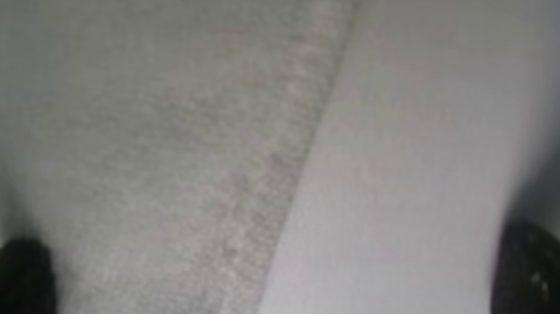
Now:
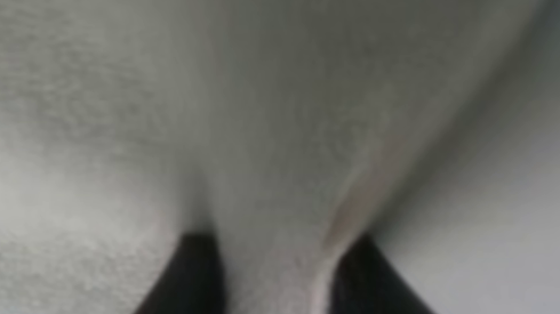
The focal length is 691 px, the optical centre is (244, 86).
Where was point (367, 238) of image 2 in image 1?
on the gripper
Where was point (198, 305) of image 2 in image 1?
on the gripper
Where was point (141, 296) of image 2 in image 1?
moved
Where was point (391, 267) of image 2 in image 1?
on the gripper
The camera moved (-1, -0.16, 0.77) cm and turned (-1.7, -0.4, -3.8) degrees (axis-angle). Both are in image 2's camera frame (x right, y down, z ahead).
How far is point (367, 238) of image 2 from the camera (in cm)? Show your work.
Same point in image 1: it moves with the camera, so can't triangulate
Estimated depth ≈ 11.4 cm
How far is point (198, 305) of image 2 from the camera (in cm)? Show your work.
Same point in image 1: it moves with the camera, so can't triangulate
Estimated depth ≈ 10.1 cm
